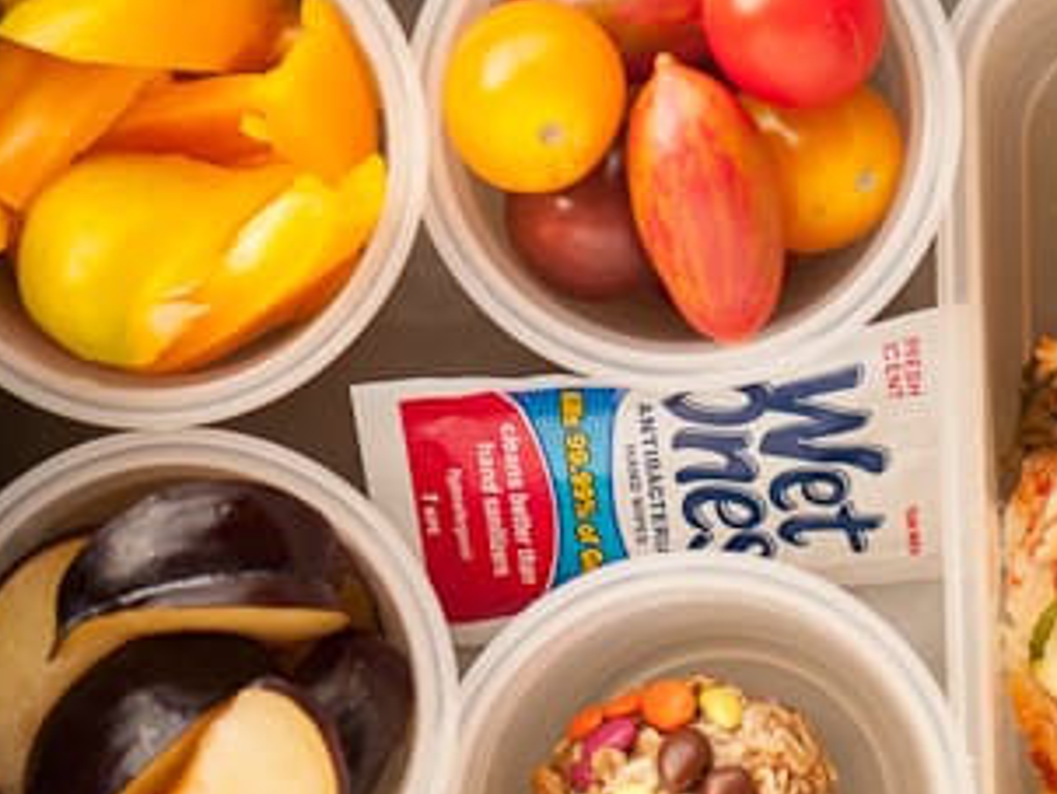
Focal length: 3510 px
| depth at the purple plum slice at (208, 564) | 0.545 m. |
| the purple plum slice at (208, 564) grasp width | 0.023 m. |
| the purple plum slice at (208, 564) length | 0.044 m. |
